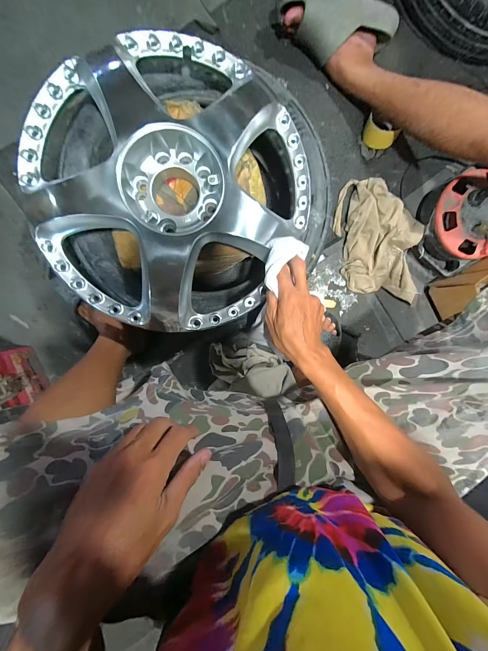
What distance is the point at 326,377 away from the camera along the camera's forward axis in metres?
0.36

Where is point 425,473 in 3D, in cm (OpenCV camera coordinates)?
(21.3, 17.4, 30.6)

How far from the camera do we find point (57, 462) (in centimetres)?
25.2

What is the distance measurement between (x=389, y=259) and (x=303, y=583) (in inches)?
27.55

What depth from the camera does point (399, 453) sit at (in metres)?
0.32

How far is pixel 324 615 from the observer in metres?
0.16

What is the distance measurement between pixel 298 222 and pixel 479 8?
2.120ft

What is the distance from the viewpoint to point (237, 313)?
1.478ft

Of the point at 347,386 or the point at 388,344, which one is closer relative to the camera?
the point at 347,386

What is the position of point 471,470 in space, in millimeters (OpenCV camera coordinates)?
(301, 191, 345)

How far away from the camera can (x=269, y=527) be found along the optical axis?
23.5 centimetres

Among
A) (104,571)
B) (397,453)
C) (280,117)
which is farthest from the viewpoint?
(280,117)

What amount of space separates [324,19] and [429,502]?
0.86 metres

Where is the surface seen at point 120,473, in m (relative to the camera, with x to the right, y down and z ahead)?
(-0.098, 0.118, 0.209)

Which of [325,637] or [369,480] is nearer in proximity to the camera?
[325,637]

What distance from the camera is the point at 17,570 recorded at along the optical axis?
19.7cm

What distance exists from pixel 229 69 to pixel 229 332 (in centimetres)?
50.6

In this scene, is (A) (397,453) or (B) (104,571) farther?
(A) (397,453)

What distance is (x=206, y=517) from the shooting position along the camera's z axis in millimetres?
282

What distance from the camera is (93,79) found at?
0.35 m

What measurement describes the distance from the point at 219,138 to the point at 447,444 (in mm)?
542

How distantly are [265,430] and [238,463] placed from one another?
0.07 m

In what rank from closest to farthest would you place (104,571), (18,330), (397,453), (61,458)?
(104,571), (61,458), (397,453), (18,330)
